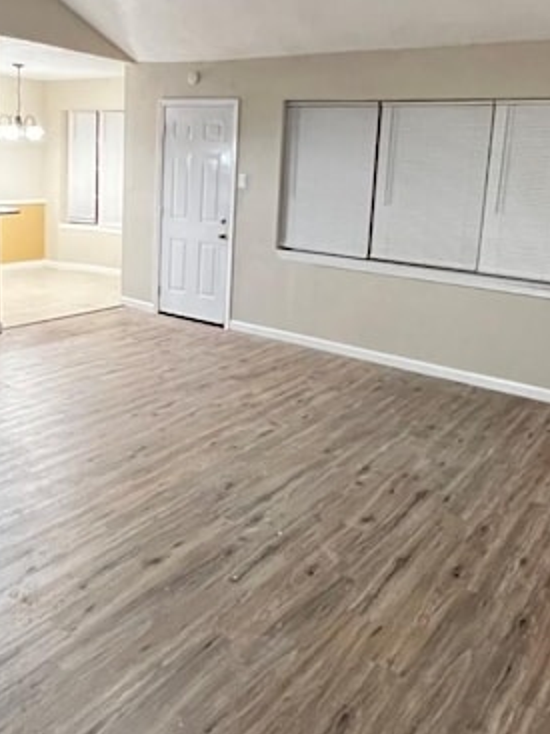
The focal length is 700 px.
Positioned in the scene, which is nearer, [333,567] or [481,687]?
[481,687]

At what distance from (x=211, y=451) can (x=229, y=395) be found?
0.94 meters

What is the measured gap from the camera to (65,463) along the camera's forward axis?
3.59 meters

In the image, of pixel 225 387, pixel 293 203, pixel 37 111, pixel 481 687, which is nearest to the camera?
pixel 481 687

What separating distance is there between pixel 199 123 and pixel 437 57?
2.30m

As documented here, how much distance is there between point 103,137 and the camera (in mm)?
8334

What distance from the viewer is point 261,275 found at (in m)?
6.14

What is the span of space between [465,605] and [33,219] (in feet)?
25.3

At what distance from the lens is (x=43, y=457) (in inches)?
144

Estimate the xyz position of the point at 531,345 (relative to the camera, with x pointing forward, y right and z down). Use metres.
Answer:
(4.92, 1.75, -0.19)

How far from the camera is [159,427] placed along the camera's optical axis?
413 cm

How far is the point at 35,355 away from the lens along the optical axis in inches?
213

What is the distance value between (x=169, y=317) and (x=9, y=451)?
3259 millimetres

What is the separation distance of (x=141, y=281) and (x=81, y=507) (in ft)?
13.5

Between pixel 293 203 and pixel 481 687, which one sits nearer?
pixel 481 687

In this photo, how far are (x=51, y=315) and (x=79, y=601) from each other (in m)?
4.56

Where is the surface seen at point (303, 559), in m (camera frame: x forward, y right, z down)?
(2.90, 0.10, 0.73)

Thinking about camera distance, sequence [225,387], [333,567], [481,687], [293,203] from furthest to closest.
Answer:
[293,203], [225,387], [333,567], [481,687]

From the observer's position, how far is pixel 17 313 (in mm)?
6664

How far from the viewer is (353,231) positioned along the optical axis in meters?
5.61

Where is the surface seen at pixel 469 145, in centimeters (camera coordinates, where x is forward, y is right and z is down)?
(492, 139, -162)

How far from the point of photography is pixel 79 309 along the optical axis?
6939mm

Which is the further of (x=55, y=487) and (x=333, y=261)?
(x=333, y=261)
